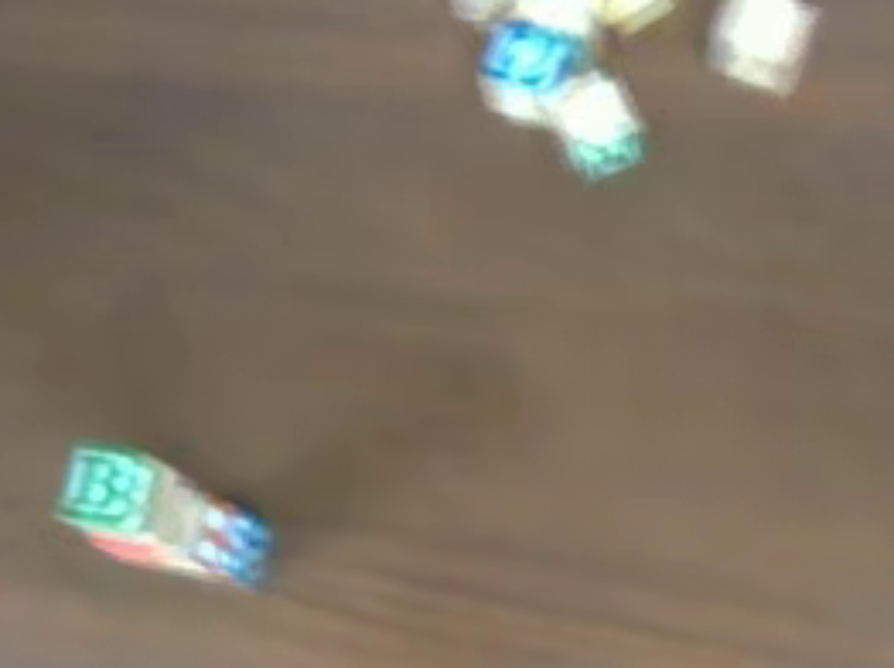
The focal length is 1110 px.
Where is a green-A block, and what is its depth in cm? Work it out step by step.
Position in the image: (107, 489)
Edges: (98, 530), (120, 448)
Size in the image = sqrt((120 - 98)**2 + (530 - 448)**2) = 85 px
True size ~ 3.1 cm
Distance = focal length * true size / size in the image = 1110 * 3.1 / 85 = 40.5 cm
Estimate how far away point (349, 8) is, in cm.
58.4
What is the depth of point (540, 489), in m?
0.51
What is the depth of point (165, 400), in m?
0.55
